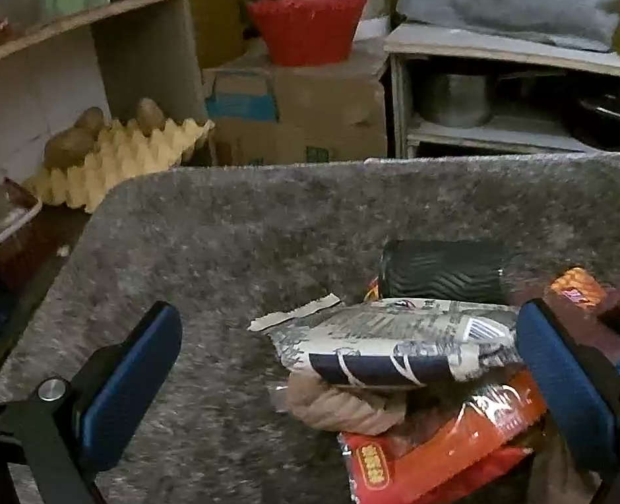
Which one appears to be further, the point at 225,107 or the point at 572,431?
the point at 225,107

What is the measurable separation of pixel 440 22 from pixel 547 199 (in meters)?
0.623

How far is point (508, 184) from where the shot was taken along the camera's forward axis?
1.131 ft

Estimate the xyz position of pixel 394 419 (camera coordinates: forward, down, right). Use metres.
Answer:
(0.153, 0.068, 0.032)

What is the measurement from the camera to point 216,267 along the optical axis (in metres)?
0.313

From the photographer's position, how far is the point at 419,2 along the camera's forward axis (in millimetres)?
754

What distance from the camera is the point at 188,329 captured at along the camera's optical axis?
0.271 m

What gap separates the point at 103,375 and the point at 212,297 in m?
0.212

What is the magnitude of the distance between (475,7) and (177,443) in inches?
34.25

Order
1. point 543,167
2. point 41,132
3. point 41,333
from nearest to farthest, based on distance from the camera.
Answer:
point 41,333 → point 543,167 → point 41,132

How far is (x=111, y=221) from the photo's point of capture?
377 millimetres

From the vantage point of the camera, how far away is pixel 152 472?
192 mm

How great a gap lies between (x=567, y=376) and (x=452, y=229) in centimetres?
24.9

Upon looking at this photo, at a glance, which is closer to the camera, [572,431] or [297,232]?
[572,431]

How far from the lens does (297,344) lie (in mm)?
143

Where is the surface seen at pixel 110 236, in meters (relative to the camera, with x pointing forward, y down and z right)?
(0.361, -0.009, -0.192)

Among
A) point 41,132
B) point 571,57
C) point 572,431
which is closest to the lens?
point 572,431

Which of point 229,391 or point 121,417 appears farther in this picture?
point 229,391

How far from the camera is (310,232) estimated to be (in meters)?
0.331

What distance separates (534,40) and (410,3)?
0.297 meters

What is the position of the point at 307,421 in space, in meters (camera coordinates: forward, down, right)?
(0.171, 0.076, -0.002)

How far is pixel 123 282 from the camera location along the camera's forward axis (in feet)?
1.016

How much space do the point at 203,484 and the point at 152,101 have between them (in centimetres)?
66.5
